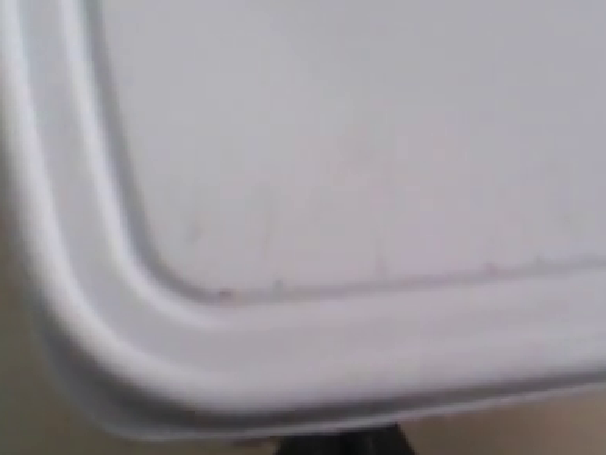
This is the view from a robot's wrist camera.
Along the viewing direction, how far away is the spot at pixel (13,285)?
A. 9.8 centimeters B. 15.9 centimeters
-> B
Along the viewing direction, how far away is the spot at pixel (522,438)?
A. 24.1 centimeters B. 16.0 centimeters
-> B
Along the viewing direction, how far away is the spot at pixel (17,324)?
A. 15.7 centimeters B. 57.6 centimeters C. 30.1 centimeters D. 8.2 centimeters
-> A
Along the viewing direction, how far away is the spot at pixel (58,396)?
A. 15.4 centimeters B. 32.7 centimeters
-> A
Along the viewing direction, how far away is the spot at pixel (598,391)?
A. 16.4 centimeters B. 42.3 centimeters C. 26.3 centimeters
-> A
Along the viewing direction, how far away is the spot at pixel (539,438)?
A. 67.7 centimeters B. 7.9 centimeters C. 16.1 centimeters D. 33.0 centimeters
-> C
